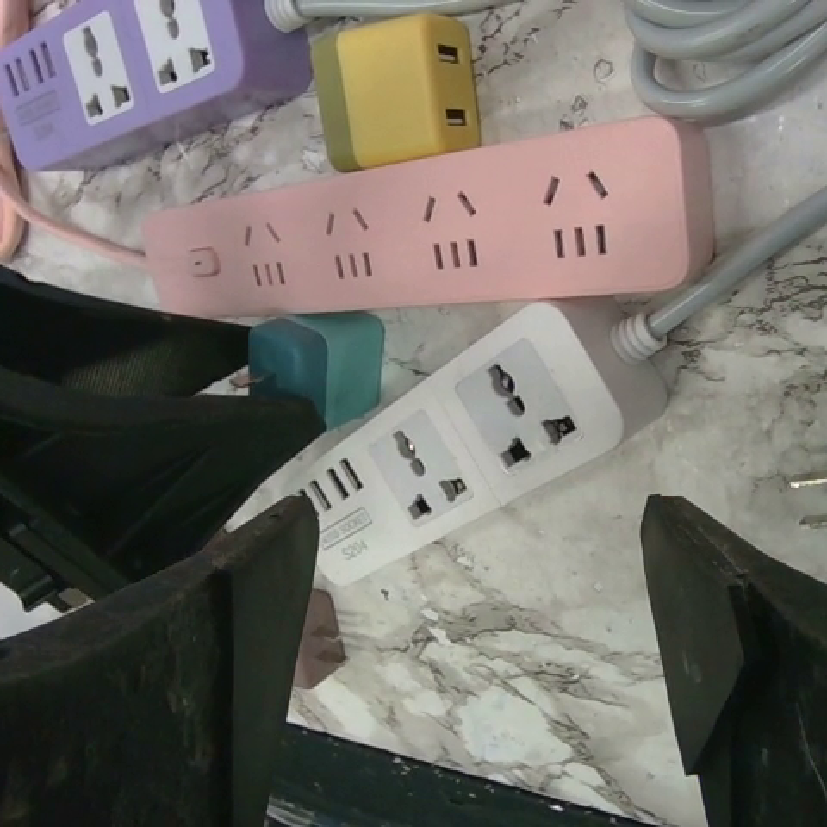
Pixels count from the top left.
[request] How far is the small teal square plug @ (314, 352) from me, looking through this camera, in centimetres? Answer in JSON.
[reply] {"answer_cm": 25.7}
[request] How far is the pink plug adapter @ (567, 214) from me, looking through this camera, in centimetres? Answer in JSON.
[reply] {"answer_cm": 20.3}
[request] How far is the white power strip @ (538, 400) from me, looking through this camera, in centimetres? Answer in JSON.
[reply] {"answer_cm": 22.3}
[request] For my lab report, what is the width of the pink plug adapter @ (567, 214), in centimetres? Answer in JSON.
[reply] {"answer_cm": 4.2}
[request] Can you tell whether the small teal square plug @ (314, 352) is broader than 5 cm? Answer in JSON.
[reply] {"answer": false}
